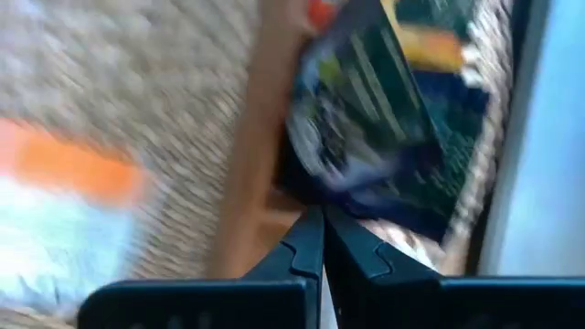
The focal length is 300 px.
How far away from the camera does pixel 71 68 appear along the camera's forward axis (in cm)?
13.2

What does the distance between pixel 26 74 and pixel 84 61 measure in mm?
23

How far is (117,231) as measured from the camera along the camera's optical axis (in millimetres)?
149

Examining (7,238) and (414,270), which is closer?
(414,270)

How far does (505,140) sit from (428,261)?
0.376ft

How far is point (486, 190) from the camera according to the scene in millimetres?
241

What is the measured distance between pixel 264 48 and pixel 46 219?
134mm

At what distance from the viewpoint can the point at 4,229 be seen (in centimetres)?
13.3

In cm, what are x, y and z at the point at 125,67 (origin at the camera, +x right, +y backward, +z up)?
(-8.1, -13.9, 4.6)

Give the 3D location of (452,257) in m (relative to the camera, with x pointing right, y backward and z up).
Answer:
(0.128, -0.245, -0.076)

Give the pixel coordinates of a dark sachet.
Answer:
(384, 129)

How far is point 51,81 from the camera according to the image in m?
0.130

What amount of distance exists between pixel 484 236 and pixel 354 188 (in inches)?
6.96

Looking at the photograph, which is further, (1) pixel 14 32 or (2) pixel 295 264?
(1) pixel 14 32

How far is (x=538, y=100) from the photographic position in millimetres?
246

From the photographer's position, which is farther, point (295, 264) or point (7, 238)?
point (7, 238)

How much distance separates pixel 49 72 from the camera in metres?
0.129

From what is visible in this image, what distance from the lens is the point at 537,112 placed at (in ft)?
0.810
